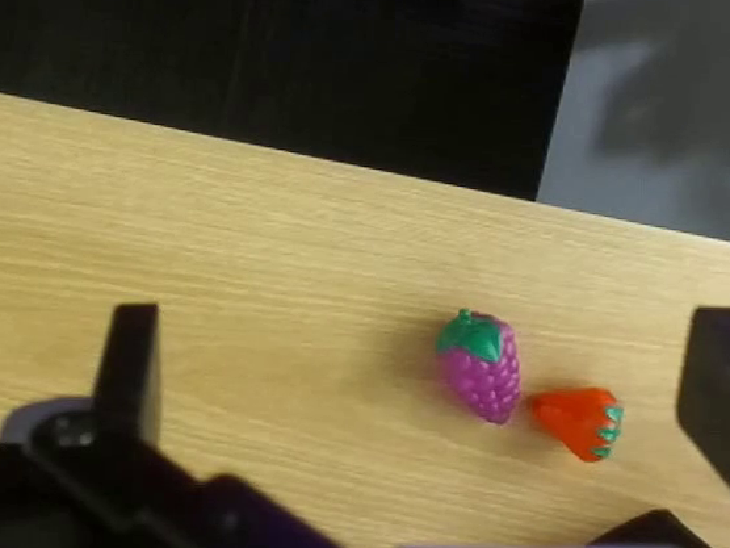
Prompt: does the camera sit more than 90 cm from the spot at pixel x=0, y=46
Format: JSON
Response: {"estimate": true}

